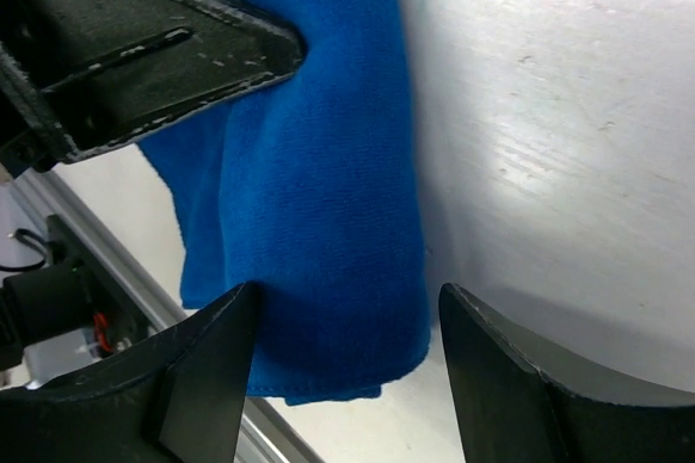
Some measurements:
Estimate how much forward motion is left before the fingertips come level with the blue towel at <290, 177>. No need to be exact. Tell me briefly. The blue towel at <290, 177>: 1 inch.
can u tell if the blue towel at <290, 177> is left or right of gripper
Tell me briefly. Left, no doubt.
